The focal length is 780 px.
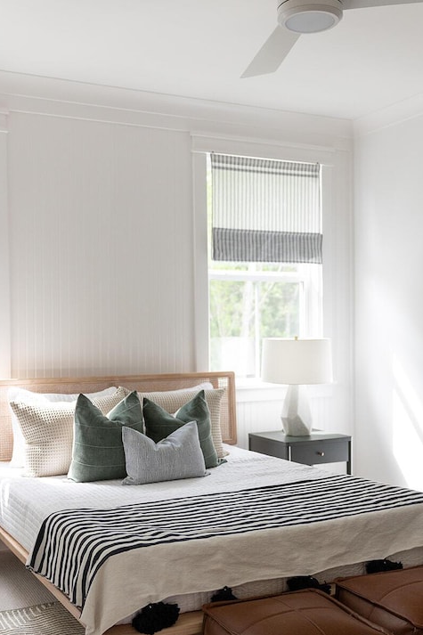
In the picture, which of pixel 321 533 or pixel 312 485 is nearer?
pixel 321 533

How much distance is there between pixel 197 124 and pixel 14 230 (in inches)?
56.2

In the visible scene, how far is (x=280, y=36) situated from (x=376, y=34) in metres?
1.02

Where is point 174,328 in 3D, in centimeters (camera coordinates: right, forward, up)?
(-24, 507, -7)

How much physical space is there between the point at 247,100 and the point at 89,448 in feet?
8.46

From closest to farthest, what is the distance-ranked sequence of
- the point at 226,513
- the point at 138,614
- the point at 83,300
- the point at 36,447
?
the point at 138,614 < the point at 226,513 < the point at 36,447 < the point at 83,300

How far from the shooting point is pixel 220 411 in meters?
4.88

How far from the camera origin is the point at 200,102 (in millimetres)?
5133

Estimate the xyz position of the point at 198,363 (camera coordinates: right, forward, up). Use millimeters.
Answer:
(-88, 5102, -305)

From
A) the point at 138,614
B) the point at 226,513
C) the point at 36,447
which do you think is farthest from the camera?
the point at 36,447

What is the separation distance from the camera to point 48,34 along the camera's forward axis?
3.94 meters

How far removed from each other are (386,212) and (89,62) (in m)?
2.27

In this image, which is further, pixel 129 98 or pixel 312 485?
pixel 129 98

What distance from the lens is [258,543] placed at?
281cm

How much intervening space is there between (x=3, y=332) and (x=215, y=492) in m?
1.76

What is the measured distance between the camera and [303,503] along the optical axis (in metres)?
3.27

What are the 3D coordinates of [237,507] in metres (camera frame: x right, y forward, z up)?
(0.11, 3.21, -0.79)

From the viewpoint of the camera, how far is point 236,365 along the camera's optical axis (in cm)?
536

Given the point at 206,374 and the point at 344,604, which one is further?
the point at 206,374

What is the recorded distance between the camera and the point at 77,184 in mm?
4797

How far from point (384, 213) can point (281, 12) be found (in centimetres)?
272

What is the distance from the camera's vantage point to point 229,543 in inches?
109

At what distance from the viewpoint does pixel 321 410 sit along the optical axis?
5.61m
